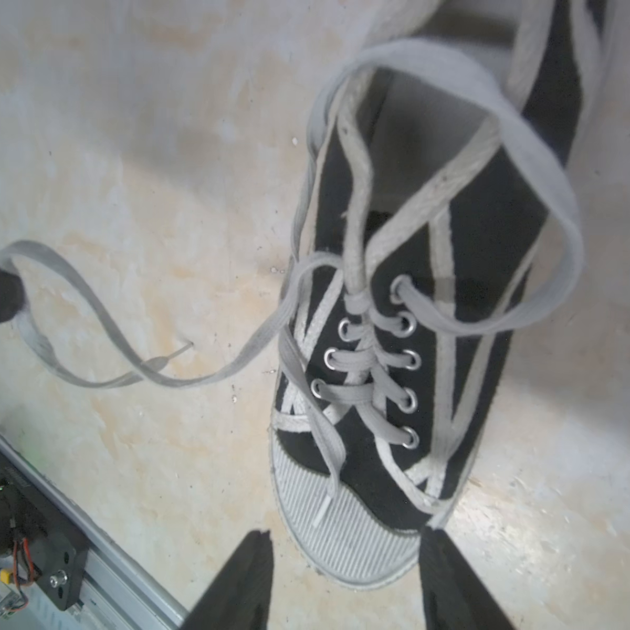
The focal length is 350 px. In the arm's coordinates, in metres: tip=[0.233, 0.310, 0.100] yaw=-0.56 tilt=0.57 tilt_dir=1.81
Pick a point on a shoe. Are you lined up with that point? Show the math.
Shoe: at (394, 320)
Going straight down, the gripper lands at: (396, 468)
Gap right in the image ≈ 0.004 m
Gap up in the image ≈ 0.053 m
Image right, in the arm's axes = (cos(yaw), sin(yaw)) = (cos(-0.56), sin(-0.56)) = (0.847, -0.531)
Image up, in the arm's axes = (-sin(yaw), cos(yaw)) = (0.531, 0.847)
Move = gap right × image right + gap up × image up = 0.004 × (0.847, -0.531) + 0.053 × (0.531, 0.847) = (0.032, 0.043) m
New position = tip + move = (0.233, 0.310) + (0.032, 0.043) = (0.265, 0.353) m
Distance to move = √(0.032² + 0.043²) = 0.054 m
Lined up (within 0.02 m)? 0.054 ≥ 0.02, so no
